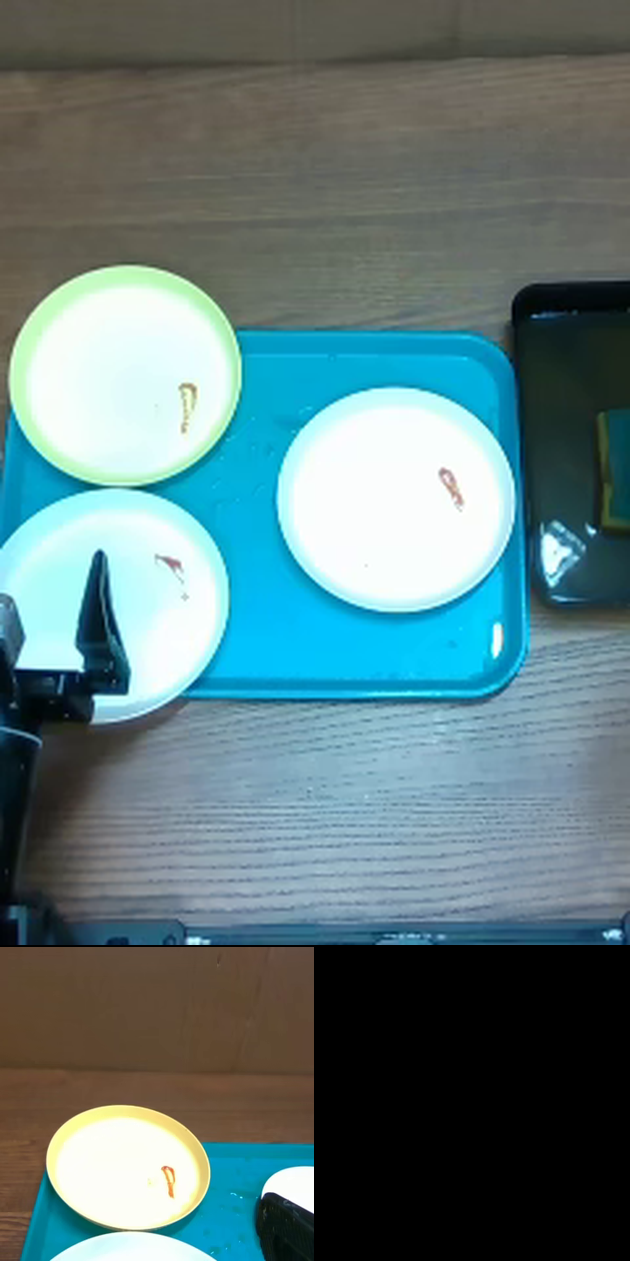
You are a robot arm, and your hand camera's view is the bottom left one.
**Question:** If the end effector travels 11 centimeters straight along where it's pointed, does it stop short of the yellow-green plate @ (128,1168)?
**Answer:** yes

